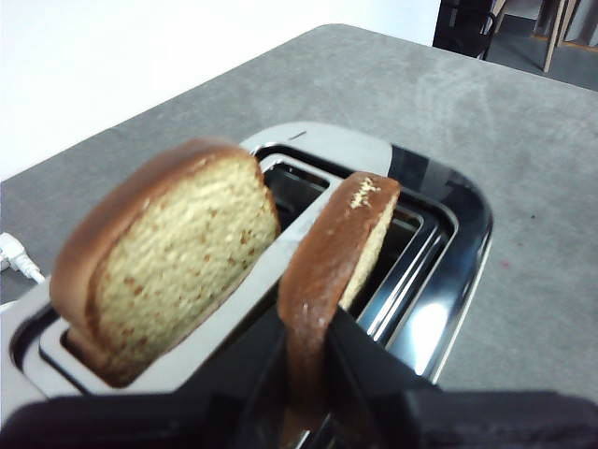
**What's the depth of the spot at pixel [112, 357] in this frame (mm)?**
160 millimetres

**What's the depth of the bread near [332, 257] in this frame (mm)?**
108 millimetres

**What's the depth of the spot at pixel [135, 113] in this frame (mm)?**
636 millimetres

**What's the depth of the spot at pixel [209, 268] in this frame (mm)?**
192 millimetres

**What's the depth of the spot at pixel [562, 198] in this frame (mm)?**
502 millimetres

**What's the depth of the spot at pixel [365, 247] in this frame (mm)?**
125 millimetres

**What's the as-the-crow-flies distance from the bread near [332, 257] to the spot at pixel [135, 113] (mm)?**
614 millimetres

